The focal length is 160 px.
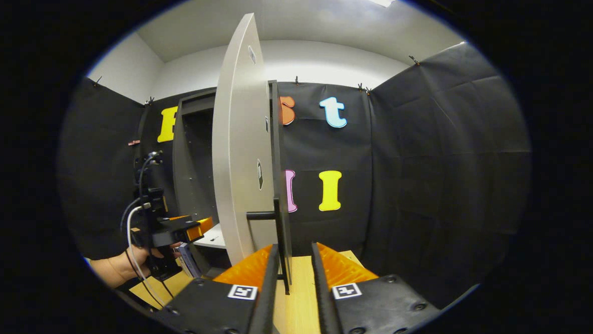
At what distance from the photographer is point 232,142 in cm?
13.6

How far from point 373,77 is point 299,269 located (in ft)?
6.254

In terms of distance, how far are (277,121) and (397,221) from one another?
96.2 centimetres

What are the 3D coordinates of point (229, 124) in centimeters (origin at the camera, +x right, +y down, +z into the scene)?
(-5.8, -4.2, 12.6)

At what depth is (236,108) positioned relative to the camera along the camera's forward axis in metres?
0.143

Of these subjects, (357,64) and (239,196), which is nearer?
(239,196)

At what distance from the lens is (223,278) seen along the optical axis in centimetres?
7.1

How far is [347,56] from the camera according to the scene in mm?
1218

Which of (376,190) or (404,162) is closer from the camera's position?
(404,162)

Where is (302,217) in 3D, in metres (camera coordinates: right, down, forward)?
(0.041, 0.398, 1.054)

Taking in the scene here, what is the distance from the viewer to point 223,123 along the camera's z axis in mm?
126

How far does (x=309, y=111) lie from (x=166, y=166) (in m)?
1.025

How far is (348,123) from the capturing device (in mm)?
1098

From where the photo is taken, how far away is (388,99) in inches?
34.63

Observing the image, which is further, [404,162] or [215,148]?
[404,162]

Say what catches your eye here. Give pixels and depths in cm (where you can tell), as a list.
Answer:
- door handle (280, 237)
- wooden desk (298, 288): 54.4 cm

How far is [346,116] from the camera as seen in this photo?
1.097 meters

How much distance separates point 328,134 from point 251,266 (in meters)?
1.070
